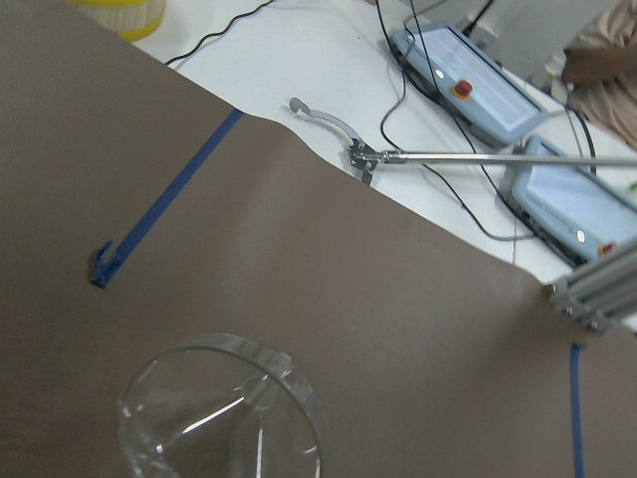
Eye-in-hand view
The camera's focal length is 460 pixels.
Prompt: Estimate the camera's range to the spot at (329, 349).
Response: Approximately 14.1 inches.

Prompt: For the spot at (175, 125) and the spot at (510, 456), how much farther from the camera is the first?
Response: Approximately 4.0 inches.

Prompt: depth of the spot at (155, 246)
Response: Approximately 14.6 inches.

